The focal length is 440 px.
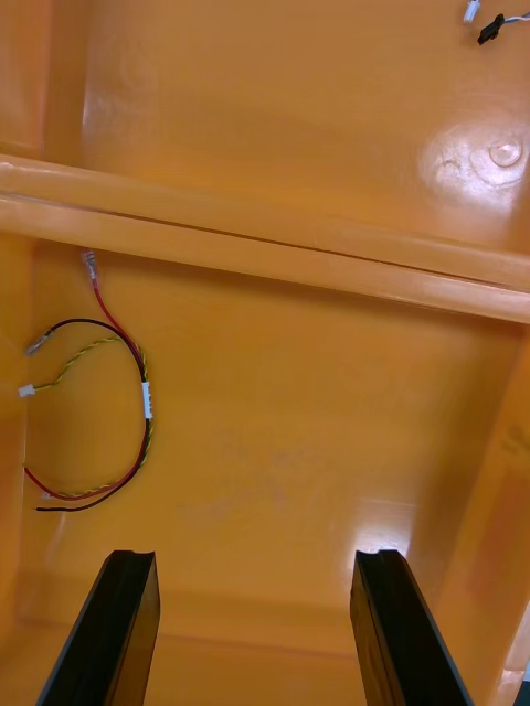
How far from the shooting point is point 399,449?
289mm

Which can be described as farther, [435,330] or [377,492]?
[377,492]

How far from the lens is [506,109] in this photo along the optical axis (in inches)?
9.48

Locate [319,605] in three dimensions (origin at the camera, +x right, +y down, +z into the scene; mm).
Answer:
(47, 184, 315)

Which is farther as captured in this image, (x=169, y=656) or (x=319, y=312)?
(x=169, y=656)

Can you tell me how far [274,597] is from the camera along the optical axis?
31.1 cm

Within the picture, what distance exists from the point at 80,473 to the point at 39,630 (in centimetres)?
12.1

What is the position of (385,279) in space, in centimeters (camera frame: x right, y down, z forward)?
(5.9, -3.3, 19.6)

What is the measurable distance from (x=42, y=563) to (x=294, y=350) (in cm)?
22.5

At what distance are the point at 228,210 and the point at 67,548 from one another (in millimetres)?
250

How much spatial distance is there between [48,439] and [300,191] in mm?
216

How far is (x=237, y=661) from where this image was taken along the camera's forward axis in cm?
31.1

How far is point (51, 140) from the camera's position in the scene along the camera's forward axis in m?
0.231

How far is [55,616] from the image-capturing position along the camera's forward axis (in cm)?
30.5

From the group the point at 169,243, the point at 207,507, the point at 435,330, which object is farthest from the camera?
the point at 207,507

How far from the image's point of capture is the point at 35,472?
0.916ft

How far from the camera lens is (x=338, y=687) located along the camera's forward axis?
30.6cm

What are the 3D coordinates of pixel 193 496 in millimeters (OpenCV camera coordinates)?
(-41, 96, 289)

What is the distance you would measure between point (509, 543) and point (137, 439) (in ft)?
0.782

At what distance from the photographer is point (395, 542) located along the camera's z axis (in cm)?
30.6

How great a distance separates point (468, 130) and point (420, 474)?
21.4cm

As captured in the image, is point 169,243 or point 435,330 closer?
point 169,243

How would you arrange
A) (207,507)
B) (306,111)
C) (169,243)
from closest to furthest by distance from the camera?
(169,243), (306,111), (207,507)
